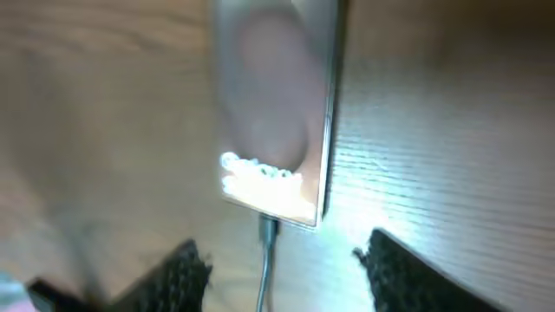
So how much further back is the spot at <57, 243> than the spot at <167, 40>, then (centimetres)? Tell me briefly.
21.9 centimeters behind.
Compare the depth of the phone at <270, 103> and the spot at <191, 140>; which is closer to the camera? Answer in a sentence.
The phone at <270, 103> is nearer.
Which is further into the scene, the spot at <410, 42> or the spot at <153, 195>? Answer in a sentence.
The spot at <153, 195> is deeper.
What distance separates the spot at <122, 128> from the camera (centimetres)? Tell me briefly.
Around 25.5 centimeters.
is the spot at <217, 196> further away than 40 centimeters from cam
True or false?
false
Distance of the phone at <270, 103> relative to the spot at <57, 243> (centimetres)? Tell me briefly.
Around 43.7 centimeters.
